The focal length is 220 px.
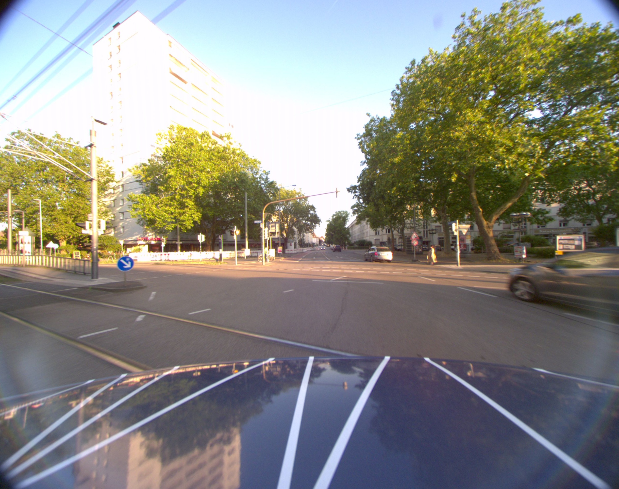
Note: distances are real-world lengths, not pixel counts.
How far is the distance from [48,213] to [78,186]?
594 centimetres

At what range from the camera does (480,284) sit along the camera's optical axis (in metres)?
9.33

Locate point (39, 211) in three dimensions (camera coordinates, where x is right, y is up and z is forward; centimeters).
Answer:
(-4432, 546, 3734)

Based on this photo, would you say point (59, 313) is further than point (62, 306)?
No

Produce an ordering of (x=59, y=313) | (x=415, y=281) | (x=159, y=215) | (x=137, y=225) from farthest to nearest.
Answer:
(x=137, y=225) > (x=159, y=215) > (x=415, y=281) > (x=59, y=313)

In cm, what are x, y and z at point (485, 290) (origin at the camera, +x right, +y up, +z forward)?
(639, -165, 803)

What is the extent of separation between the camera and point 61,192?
42.1m

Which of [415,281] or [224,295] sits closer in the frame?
[224,295]

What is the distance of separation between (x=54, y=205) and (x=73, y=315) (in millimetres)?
46564

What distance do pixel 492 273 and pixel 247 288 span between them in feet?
44.6

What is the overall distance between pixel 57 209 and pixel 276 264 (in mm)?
40263

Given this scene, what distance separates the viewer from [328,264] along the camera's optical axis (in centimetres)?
1980

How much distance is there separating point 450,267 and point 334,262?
979cm

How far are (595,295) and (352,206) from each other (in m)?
39.3

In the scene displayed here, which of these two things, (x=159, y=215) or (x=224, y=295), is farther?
(x=159, y=215)

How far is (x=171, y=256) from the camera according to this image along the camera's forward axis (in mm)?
34983

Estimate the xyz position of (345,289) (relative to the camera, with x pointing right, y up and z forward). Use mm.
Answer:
(1365, -1677, 8307)

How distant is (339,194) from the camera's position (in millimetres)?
17246

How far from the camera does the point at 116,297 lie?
7855mm

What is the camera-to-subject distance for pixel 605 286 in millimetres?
4106

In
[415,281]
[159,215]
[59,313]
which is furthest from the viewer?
[159,215]

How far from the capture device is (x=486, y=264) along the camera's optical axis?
18.3 metres

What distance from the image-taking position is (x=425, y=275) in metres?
12.0
